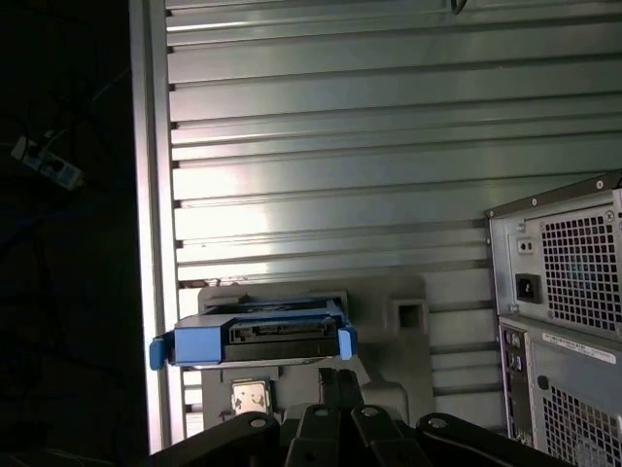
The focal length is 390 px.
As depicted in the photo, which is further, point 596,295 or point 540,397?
point 540,397

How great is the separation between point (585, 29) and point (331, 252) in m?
0.34

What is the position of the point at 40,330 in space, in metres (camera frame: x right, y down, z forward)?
(-0.845, 0.286, 1.187)

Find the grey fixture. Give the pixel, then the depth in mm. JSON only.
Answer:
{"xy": [398, 292], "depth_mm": 371}

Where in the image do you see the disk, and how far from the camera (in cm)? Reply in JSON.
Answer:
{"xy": [277, 339], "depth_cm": 21.8}

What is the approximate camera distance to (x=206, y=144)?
1.261 feet

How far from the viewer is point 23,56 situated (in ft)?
4.07

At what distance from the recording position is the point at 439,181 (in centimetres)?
38.1

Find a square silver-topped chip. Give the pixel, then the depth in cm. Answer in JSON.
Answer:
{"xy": [251, 397], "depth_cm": 34.9}

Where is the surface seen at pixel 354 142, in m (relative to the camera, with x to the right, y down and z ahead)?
(0.043, -0.096, 0.383)

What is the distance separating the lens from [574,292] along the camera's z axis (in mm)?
273

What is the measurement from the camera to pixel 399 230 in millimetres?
378

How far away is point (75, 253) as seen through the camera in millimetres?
1200

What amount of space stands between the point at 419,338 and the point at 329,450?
297mm

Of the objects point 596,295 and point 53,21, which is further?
point 53,21

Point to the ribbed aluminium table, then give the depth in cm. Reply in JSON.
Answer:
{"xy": [340, 126], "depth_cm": 38.4}

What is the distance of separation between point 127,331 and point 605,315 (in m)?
1.24

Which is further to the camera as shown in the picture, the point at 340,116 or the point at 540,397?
the point at 340,116

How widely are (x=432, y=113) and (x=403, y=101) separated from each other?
32 mm

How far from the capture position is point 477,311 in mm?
372

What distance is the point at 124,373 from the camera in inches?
46.68

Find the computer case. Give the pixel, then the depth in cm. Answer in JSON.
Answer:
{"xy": [564, 292], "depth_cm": 28.5}
